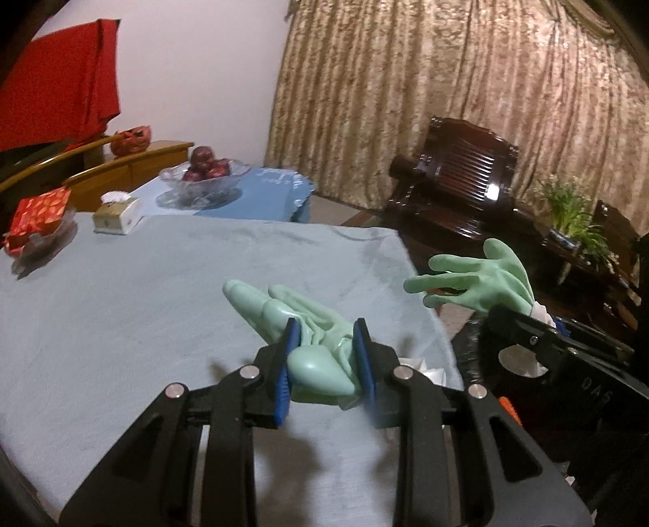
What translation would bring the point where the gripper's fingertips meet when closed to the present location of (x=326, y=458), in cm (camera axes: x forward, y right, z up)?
(4.8, 0.0, -14.1)

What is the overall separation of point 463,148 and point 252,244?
5.628ft

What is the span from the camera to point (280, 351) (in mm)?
91

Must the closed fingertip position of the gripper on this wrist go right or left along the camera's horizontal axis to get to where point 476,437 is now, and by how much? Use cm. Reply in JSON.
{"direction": "right", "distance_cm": 4.1}

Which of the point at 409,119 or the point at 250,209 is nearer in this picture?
the point at 250,209

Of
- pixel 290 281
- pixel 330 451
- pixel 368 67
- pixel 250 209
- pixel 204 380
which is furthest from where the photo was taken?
pixel 368 67

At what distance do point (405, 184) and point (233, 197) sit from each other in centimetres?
98.5

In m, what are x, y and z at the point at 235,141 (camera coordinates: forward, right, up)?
(1.971, -0.837, 1.139)

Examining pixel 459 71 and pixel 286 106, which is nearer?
pixel 459 71

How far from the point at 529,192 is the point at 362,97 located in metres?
1.580

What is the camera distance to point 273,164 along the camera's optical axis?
8.030 feet

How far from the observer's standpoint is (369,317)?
1.136ft

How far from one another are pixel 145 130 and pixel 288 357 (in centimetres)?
150.9

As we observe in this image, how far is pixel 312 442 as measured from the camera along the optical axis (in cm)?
19.1

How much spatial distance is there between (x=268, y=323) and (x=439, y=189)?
1.782 m

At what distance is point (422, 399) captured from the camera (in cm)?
6.3

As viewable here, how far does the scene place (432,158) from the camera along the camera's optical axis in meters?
1.567

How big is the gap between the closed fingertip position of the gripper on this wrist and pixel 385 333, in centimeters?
21.5

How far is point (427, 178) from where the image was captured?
1.611 meters

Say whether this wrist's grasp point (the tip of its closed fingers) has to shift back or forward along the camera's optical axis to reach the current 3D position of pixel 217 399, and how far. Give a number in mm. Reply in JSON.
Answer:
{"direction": "back", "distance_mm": 69}

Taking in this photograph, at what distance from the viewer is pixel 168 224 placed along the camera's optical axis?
1.543 feet

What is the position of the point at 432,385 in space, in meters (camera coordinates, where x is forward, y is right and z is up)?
(0.069, 0.034, -0.039)

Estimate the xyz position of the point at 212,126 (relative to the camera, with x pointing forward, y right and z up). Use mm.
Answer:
(1656, -939, 1143)

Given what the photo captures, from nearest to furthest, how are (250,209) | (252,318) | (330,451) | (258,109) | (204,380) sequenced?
1. (252,318)
2. (330,451)
3. (204,380)
4. (250,209)
5. (258,109)

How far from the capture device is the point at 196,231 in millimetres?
459

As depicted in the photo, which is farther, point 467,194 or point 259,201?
point 467,194

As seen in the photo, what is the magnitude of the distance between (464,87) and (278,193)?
1.737 m
